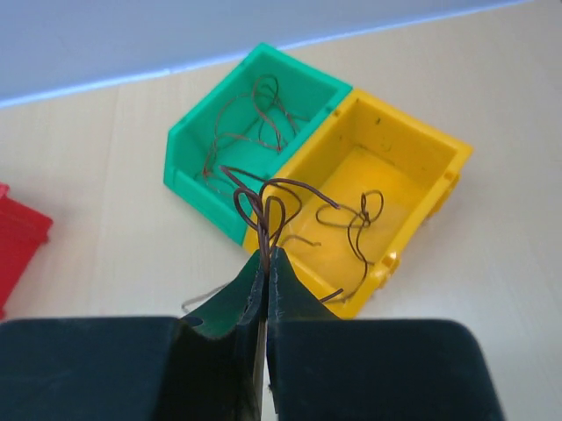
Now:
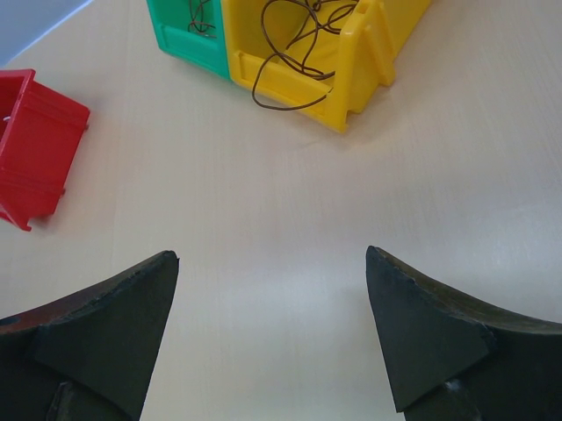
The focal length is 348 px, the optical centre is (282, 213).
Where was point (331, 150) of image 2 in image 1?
hidden
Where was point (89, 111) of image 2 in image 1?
[52, 222]
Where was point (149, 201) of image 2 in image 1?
hidden
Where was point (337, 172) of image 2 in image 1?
hidden
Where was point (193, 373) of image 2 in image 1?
out of view
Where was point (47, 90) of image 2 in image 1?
[16, 204]
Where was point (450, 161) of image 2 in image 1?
hidden
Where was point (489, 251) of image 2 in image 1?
out of view
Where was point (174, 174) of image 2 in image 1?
hidden
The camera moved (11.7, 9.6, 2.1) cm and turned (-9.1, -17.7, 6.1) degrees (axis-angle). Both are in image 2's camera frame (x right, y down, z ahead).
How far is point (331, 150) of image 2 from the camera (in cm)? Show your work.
In image 1: hidden, so can't triangulate
Estimated depth: about 27.3 cm
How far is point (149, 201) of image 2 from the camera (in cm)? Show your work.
In image 1: hidden, so can't triangulate
Estimated depth: about 35.5 cm
